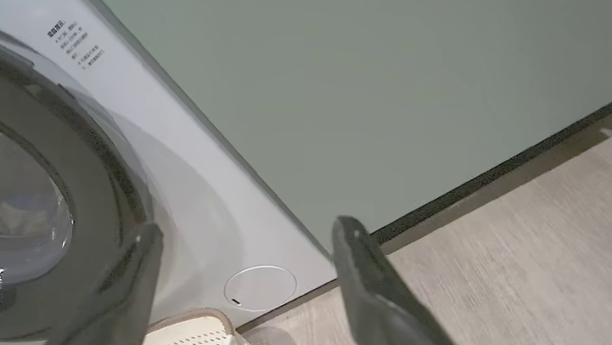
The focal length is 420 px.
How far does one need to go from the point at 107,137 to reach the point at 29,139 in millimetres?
77

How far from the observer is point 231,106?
43.3cm

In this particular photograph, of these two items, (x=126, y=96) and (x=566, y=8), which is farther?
(x=566, y=8)

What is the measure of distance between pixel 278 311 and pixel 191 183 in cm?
30.9

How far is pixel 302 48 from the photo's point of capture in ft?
1.363

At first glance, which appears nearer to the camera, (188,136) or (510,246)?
(188,136)

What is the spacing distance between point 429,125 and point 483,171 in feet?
0.393

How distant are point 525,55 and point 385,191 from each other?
21.6 centimetres

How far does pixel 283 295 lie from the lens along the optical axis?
642 mm

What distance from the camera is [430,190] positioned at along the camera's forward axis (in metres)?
0.571

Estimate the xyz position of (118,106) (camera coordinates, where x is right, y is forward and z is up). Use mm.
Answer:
(-192, 404, 68)

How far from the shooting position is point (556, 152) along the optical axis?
0.643 metres

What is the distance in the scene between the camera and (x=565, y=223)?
569 millimetres

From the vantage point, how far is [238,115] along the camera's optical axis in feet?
1.451

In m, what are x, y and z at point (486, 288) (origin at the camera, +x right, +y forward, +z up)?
(0.228, 0.557, -0.148)

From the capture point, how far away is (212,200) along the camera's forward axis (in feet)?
1.648

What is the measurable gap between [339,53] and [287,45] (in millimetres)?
54

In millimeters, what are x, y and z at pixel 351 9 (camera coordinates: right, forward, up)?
(43, 406, 155)

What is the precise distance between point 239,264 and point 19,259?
0.315 meters

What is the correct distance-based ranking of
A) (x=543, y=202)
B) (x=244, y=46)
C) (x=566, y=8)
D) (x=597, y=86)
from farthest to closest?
(x=543, y=202)
(x=597, y=86)
(x=566, y=8)
(x=244, y=46)

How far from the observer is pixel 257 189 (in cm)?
50.9

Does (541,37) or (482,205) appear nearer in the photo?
(541,37)

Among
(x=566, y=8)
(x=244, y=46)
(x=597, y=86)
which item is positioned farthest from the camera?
(x=597, y=86)
